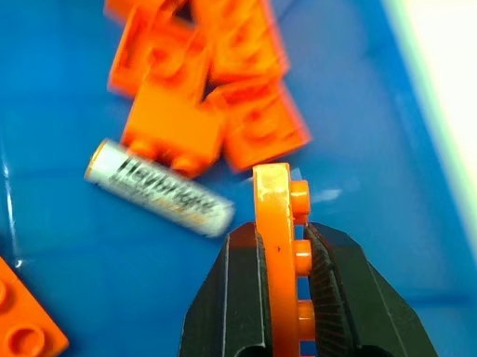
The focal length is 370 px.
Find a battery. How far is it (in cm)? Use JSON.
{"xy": [129, 176], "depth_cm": 11.9}
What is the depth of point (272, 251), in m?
0.090
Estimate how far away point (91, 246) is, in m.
0.118
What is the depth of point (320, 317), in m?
0.079
